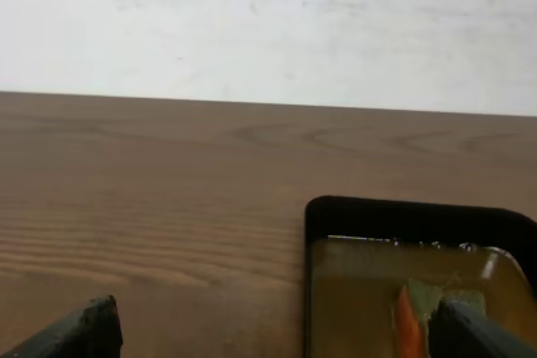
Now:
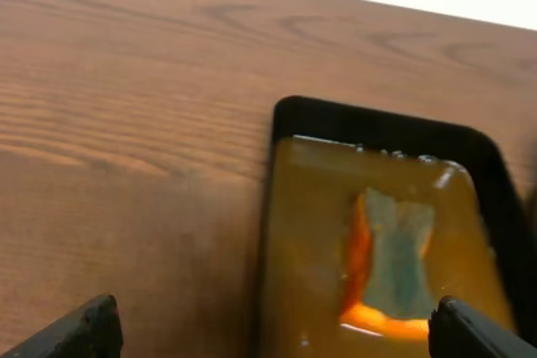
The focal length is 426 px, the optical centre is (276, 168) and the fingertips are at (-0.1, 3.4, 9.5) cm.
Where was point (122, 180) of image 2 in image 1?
[161, 293]
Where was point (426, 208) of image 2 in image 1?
[476, 295]
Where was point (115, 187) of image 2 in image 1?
[155, 300]
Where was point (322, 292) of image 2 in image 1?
out of view
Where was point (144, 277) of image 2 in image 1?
out of view
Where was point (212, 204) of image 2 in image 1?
[252, 310]
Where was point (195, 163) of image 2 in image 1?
[232, 271]
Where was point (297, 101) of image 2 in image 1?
[327, 200]
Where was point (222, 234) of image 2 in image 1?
[264, 340]
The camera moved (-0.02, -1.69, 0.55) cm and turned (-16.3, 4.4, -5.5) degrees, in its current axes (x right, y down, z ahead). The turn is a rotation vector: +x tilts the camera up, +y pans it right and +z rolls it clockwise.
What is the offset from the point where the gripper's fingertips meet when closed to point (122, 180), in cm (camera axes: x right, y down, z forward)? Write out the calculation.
In image 1: (161, 293)
Lens distortion: small
Without the rotation = (161, 293) rotated by (16.3, -4.4, 5.5) degrees = (124, 157)
Disparity in y = 157 - 180 = -23 px
Pixels from centre = 157 - 168 = -11 px
Depth = (focal length × move down - pixels from centre × move ahead) / disparity = (426 × (-1.69) - (-11) × 0.55) / (-23) = (-719.94 - (-6.05)) / (-23) = -713.89 / (-23) = 31.0 cm
Right of the camera = (x - centre x) × depth / focal length = (122 - 276) × 31.0 / 426 = -11.2 cm
Down from the camera = (y - centre y) × depth / focal length = (180 - 168) × 31.0 / 426 = 0.9 cm
From the fingertips = (right, down, depth) - fingertips = (-11.2, 0.9, 31.0) - (-0.1, 3.4, 9.5) = (-11.1, -2.5, 21.5) cm
Is that point where the fingertips would close? no
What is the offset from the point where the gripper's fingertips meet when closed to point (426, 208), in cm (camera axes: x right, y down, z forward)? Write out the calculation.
In image 1: (476, 295)
Lens distortion: small
Without the rotation = (476, 295) rotated by (16.3, -4.4, 5.5) degrees = (423, 184)
Disparity in y = 184 - 208 = -24 px
Pixels from centre = 184 - 168 = 16 px
Depth = (focal length × move down - pixels from centre × move ahead) / disparity = (426 × (-1.69) - 16 × 0.55) / (-24) = (-719.94 - 8.8) / (-24) = -728.74 / (-24) = 30.4 cm
Right of the camera = (x - centre x) × depth / focal length = (426 - 276) × 30.4 / 426 = 10.7 cm
Down from the camera = (y - centre y) × depth / focal length = (208 - 168) × 30.4 / 426 = 2.9 cm
From the fingertips = (right, down, depth) - fingertips = (10.7, 2.9, 30.4) - (-0.1, 3.4, 9.5) = (10.8, -0.5, 20.9) cm
Is that point where the fingertips would close? no
